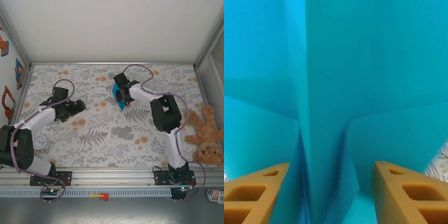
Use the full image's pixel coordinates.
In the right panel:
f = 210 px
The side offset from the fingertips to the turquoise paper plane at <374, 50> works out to 0.019 m right.
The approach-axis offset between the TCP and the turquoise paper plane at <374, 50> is 0.030 m.
